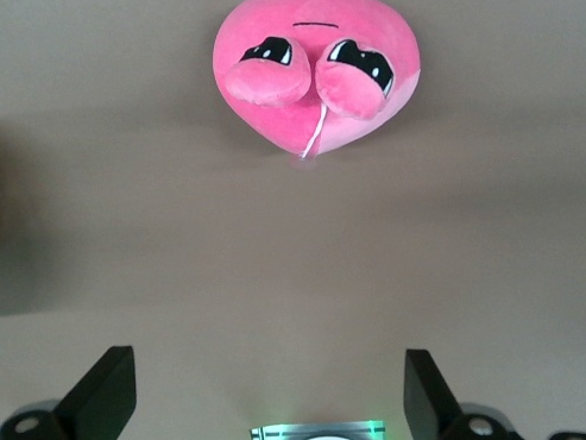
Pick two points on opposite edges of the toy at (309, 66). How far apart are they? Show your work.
Actual size: about 14.7 cm
Edges: (251, 125), (376, 0)
Apparent size = sqrt((376 - 251)^2 + (125 - 0)^2) = 177 px
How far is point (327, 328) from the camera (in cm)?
60.1
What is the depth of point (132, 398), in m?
0.152
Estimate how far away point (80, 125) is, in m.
0.514
